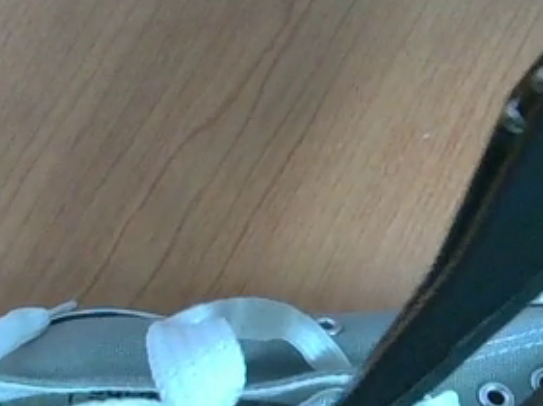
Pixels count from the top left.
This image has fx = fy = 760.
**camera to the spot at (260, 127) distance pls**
26.6 centimeters

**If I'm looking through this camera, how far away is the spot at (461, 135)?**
27.6 centimeters

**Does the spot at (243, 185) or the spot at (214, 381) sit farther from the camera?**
The spot at (243, 185)

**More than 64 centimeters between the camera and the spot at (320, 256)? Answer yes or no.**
No

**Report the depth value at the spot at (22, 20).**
26.3 centimeters

